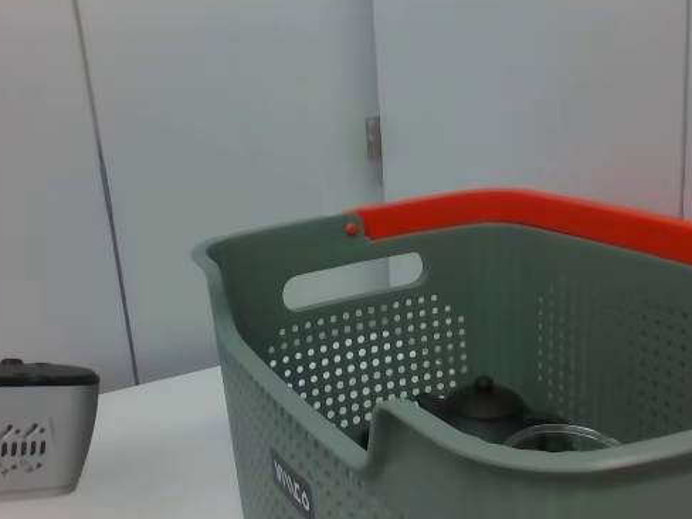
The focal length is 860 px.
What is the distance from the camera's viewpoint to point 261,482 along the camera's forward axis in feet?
1.584

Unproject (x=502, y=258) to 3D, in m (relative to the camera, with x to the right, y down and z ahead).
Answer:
(0.111, 0.000, 0.612)

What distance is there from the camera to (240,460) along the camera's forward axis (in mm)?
535

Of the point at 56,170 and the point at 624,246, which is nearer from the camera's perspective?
the point at 624,246

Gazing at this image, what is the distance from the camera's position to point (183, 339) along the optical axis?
0.832 metres

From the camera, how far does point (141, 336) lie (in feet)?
2.682

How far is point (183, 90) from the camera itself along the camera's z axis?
2.492 ft

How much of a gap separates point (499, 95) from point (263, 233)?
216mm

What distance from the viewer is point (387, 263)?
88.2 cm

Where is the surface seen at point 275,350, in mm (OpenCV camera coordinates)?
(-47, 62, 578)

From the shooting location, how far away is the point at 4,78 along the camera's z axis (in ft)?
2.332

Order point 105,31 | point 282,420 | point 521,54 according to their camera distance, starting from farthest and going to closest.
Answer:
point 105,31, point 521,54, point 282,420

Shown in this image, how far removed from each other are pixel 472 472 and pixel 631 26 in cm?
34.9

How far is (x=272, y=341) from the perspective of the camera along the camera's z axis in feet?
1.889

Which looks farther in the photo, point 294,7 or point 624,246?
point 294,7

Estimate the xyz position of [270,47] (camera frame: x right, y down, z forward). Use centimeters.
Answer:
(-6.8, -19.0, 77.1)

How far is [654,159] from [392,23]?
0.986ft

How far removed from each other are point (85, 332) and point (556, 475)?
2.050 ft

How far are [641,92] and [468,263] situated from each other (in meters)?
0.165

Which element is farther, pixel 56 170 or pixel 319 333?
pixel 56 170

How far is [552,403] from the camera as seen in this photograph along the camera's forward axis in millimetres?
608

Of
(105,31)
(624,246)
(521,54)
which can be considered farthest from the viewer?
(105,31)

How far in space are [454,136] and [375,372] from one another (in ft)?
0.698
